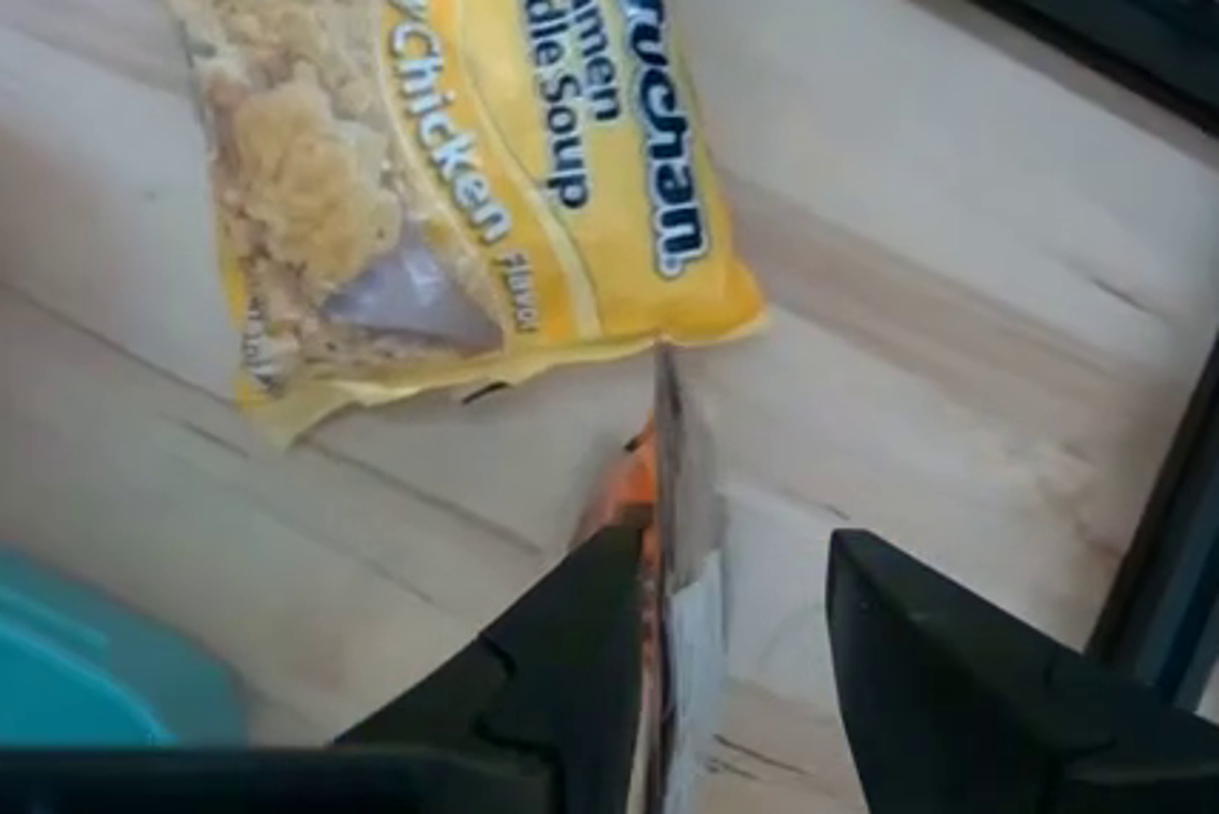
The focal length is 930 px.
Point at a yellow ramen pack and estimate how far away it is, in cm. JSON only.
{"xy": [472, 218], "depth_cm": 18.4}
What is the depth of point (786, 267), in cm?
23.5
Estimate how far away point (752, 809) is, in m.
0.23
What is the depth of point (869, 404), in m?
0.24
